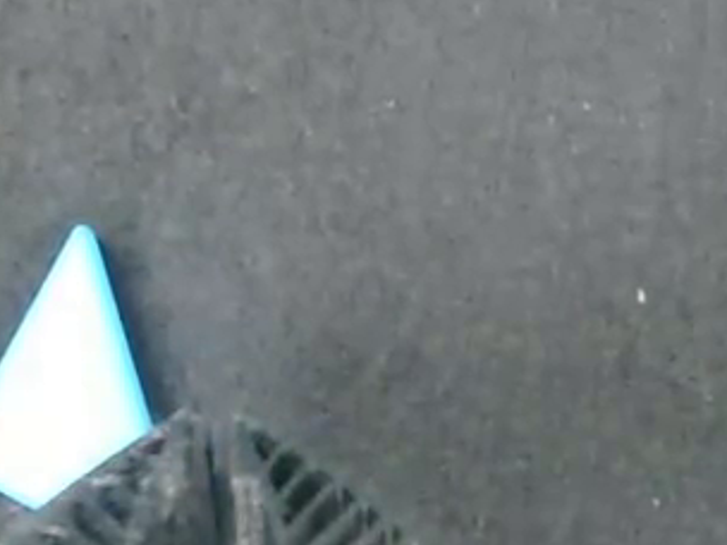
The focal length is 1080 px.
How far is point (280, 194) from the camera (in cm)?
15.0
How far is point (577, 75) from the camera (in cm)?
15.4
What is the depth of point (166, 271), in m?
0.149
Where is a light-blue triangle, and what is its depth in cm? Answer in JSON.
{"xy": [63, 402], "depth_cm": 14.1}
